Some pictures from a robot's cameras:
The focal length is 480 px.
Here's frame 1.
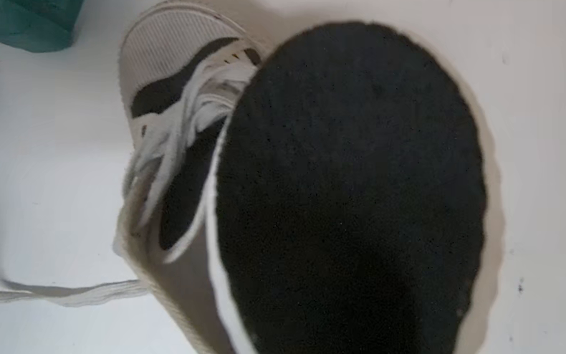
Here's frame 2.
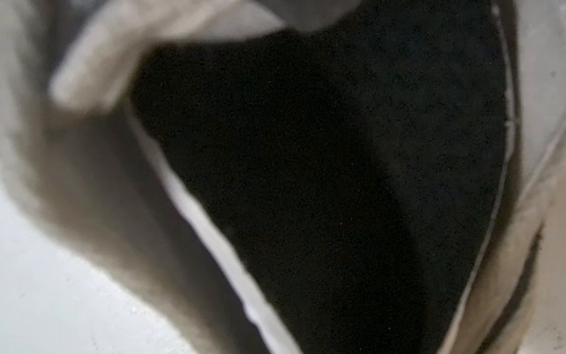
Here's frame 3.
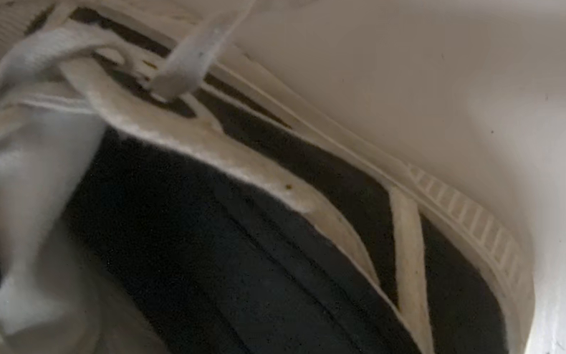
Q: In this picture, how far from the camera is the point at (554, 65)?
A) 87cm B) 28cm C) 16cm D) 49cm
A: C)
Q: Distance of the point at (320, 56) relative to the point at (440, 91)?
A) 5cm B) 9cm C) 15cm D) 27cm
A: A)
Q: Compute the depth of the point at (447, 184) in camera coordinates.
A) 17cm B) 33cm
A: A)
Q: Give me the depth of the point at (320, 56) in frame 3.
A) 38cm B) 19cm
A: B)
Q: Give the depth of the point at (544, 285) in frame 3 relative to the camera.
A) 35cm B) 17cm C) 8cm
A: B)
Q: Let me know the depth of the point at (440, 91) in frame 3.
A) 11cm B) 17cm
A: B)
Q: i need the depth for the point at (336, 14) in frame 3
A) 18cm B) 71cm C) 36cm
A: A)
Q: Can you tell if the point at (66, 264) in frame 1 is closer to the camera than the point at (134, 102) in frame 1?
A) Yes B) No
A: B)
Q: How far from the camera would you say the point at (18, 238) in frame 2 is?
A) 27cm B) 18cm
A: B)
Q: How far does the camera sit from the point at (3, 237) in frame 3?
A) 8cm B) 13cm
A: B)
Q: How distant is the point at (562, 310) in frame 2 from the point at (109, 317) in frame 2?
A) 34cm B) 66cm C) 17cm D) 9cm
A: C)
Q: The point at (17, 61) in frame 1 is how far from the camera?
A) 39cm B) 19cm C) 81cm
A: A)
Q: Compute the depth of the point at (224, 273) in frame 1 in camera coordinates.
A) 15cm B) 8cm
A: B)
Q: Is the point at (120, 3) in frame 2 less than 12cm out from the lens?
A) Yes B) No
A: A)
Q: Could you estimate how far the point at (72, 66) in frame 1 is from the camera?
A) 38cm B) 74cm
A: A)
